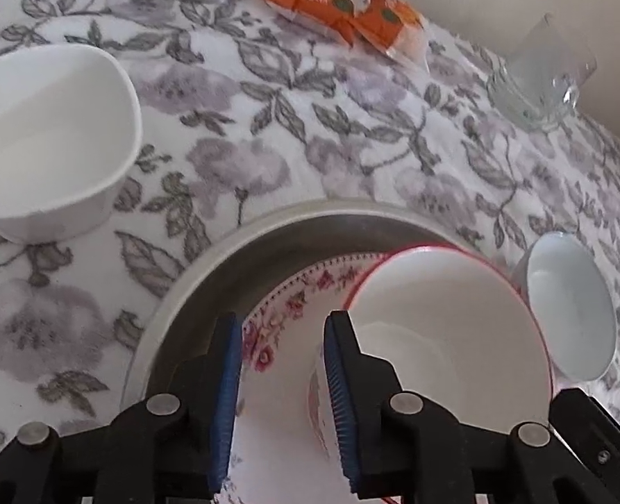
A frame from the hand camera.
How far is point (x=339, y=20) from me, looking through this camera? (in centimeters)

around 34.3 cm

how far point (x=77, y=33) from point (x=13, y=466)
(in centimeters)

around 32.8 cm

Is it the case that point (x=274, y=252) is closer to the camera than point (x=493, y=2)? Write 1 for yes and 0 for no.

1

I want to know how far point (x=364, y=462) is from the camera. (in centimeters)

around 7.1 cm

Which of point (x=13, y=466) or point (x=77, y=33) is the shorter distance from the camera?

point (x=13, y=466)

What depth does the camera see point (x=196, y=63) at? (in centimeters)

around 29.6 cm

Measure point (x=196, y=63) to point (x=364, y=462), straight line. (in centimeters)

around 30.6 cm

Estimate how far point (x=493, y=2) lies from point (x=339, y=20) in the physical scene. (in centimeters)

around 27.1 cm

